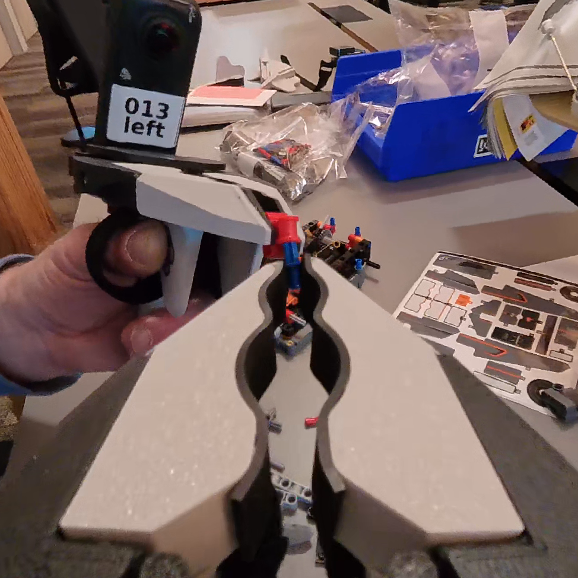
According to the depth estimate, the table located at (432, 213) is 55.8 cm from the camera.
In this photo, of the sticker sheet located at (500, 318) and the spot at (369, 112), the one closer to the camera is the sticker sheet located at (500, 318).
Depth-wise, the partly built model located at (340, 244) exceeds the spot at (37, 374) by 20.2 cm.
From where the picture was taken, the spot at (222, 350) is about 9.5 cm away.
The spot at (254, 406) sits 8.3 cm from the camera.
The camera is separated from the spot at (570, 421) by 33.2 cm.
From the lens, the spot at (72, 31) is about 99.9 cm away.
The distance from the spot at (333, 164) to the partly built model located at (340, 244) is 19.0 cm.
